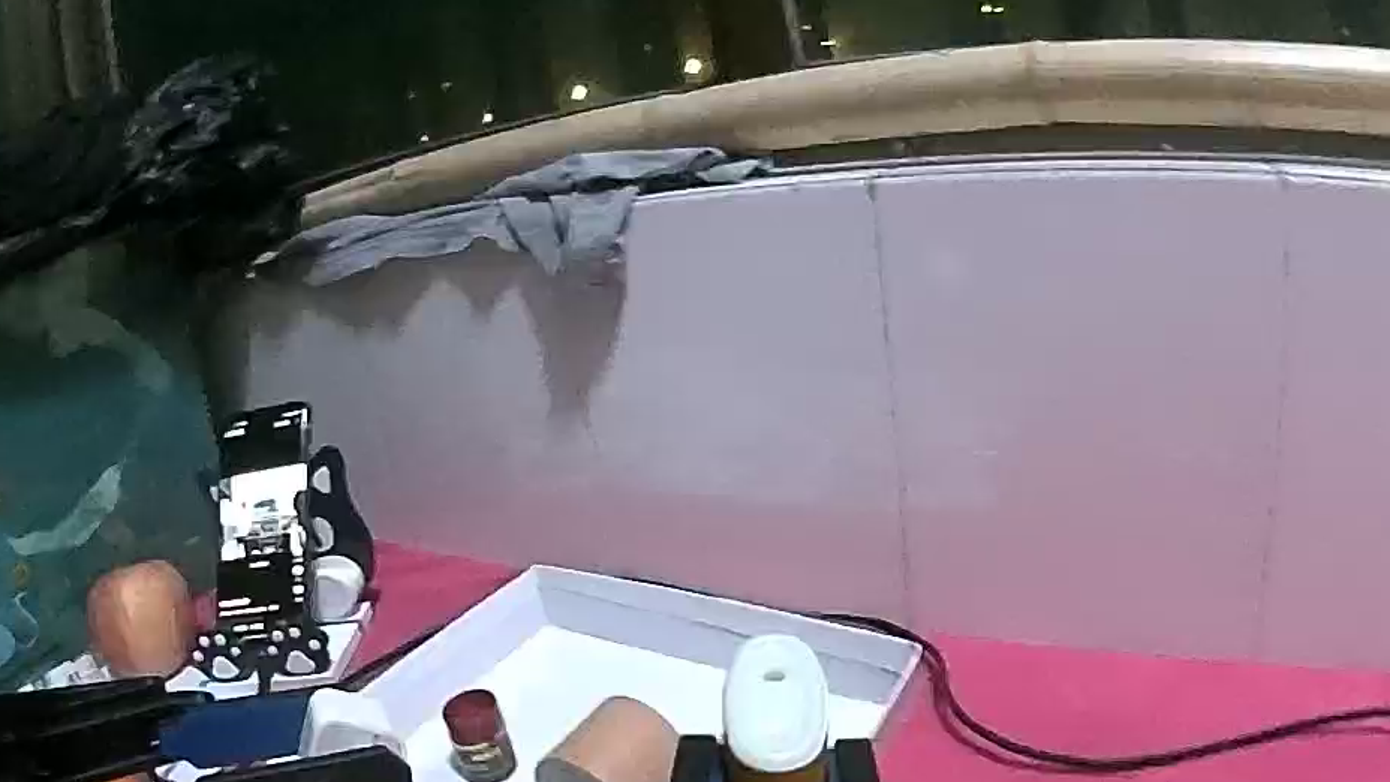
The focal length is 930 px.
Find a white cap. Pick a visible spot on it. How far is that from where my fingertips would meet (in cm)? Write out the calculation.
Where the fingertips would meet: at (782, 774), depth ≈ 12.9 cm
White cap: at (778, 709), depth ≈ 11.5 cm
Forward = object depth − fingertip depth = 11.5 − 12.9 = -1.4 cm
Right of the fingertips ≈ -0.1 cm
Down from the fingertips ≈ -1.3 cm
Distance = √(forward² + right² + down²) = √((-1.4)² + (-0.1)² + (-1.3)²) = 1.9 cm
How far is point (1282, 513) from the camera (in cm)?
40.4
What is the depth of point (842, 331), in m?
0.464
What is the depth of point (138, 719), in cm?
20.6
